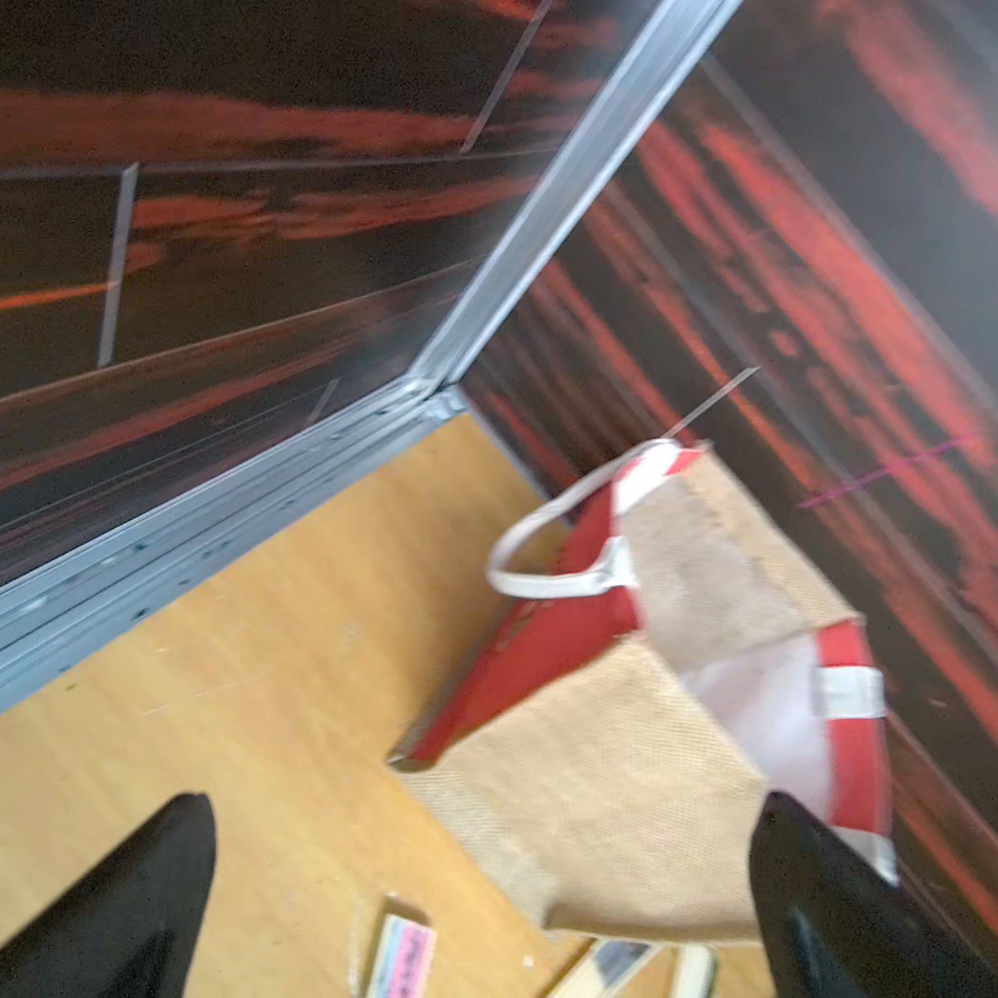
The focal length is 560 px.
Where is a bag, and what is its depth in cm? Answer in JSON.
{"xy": [669, 684], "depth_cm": 27.8}
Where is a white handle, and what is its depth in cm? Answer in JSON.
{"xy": [609, 573], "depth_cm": 31.7}
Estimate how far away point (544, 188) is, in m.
0.51
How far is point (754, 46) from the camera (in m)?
0.41
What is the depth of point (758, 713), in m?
0.44
